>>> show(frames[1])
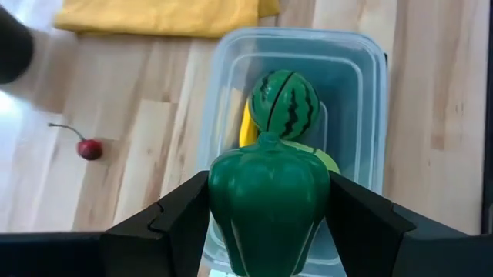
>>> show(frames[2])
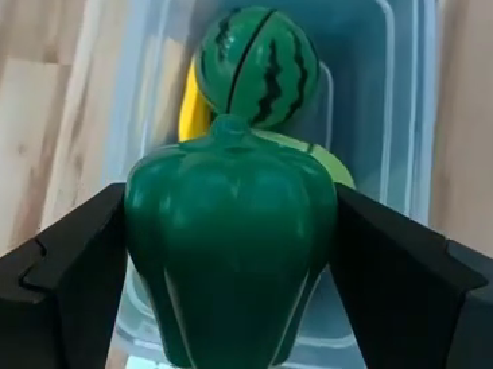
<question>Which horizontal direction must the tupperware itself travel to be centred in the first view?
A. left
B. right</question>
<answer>A</answer>
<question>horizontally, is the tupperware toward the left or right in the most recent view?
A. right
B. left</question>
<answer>A</answer>
